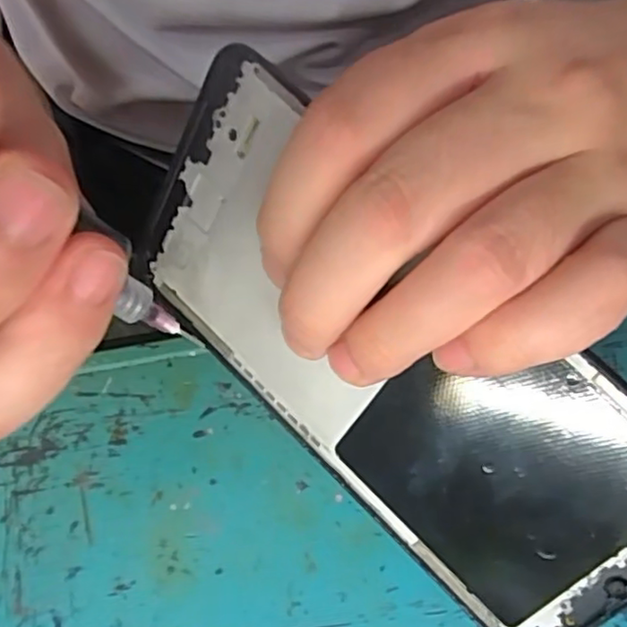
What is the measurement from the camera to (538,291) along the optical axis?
0.120 m

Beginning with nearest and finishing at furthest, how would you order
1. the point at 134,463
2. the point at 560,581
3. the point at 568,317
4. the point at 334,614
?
the point at 568,317, the point at 560,581, the point at 334,614, the point at 134,463

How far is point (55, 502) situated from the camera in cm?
18.5

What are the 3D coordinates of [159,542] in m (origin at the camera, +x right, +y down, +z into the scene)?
(-0.042, 0.065, 0.177)

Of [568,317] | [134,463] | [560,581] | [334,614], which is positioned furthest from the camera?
[134,463]

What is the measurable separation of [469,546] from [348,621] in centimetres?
4.0

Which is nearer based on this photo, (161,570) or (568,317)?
(568,317)

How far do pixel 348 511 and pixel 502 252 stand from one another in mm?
90

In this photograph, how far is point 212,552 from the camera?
0.174m

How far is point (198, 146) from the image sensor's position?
17.5cm

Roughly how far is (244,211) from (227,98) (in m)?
0.027

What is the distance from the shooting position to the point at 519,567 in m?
0.146

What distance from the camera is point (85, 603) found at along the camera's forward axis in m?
0.175

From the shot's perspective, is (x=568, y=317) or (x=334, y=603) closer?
(x=568, y=317)

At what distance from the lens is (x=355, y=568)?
0.544ft

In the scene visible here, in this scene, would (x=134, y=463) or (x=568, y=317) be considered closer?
(x=568, y=317)

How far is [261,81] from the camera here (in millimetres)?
159

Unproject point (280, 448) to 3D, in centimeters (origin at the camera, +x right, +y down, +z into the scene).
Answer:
(-0.9, 3.9, 17.9)

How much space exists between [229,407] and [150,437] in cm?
2.4

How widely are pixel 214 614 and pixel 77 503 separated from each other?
51 millimetres

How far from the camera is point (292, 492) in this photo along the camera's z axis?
0.175m

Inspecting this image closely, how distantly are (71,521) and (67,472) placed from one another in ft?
0.046

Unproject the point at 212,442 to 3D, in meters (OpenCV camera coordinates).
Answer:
(-0.028, 0.038, 0.184)
